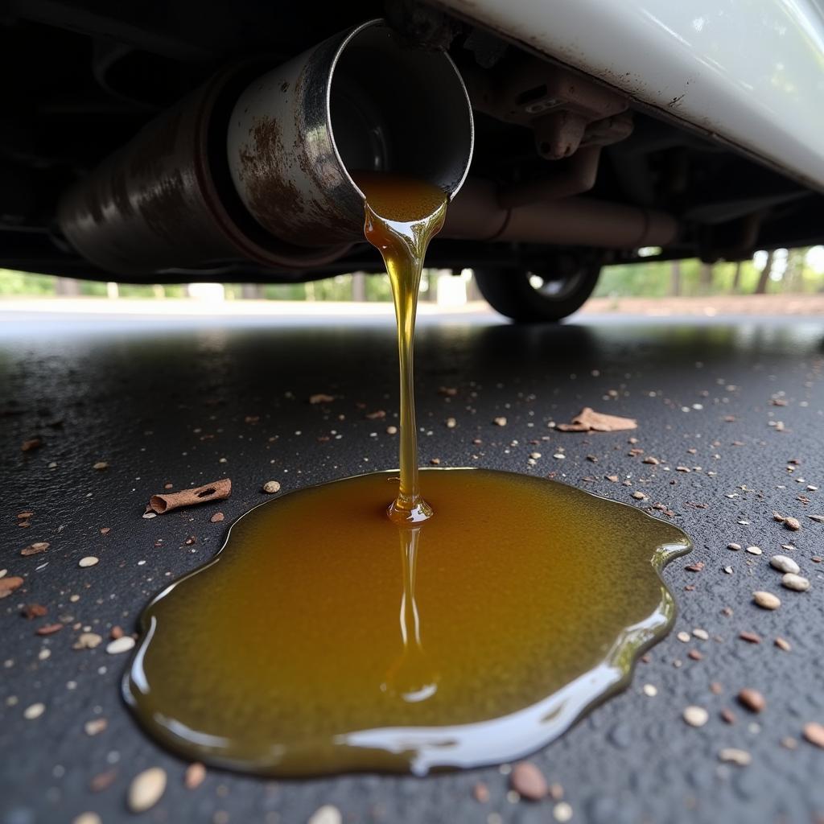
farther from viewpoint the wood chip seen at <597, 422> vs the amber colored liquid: the wood chip
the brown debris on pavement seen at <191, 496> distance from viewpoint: 40.0 cm
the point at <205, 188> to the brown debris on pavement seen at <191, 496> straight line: 17.3 cm
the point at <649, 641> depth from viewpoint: 28.9 cm
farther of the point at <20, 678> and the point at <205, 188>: the point at <205, 188>
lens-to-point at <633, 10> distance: 35.5 cm
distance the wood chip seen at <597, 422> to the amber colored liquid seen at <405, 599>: 27.3 cm
